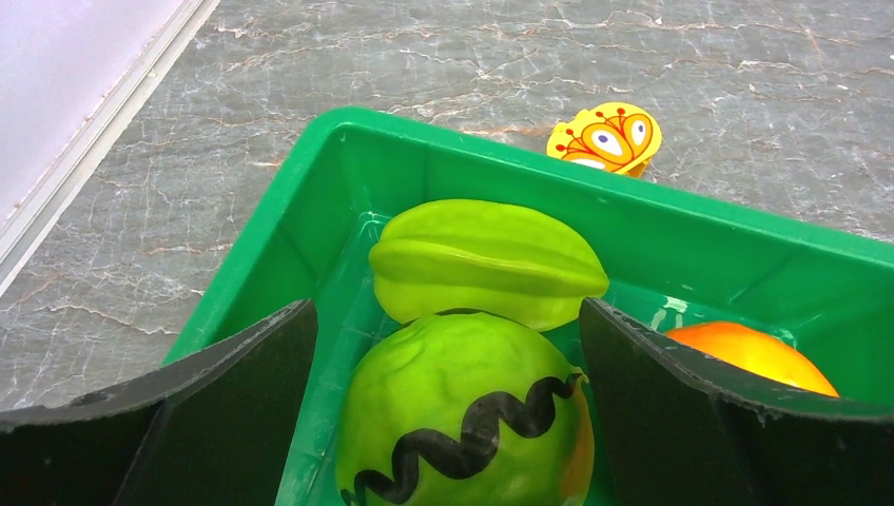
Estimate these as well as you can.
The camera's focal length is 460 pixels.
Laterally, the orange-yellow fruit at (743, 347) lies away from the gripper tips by 10 cm right.
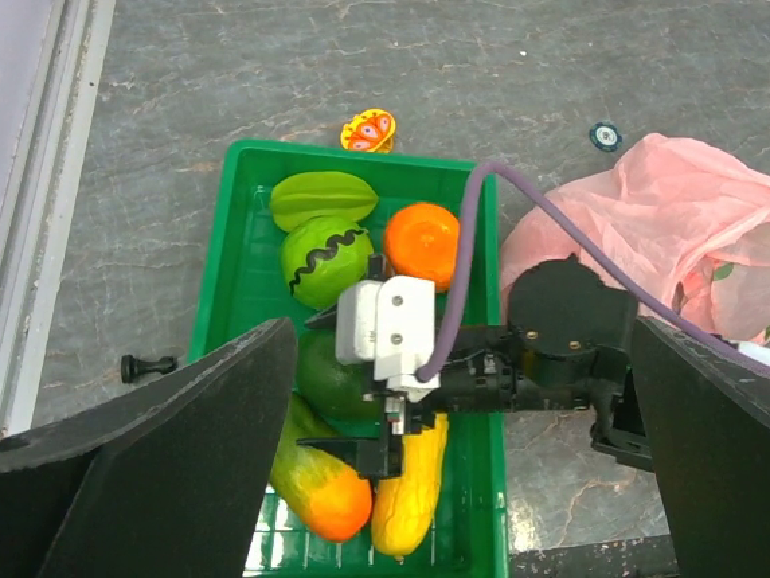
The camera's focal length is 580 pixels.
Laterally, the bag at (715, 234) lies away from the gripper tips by 21 cm right.
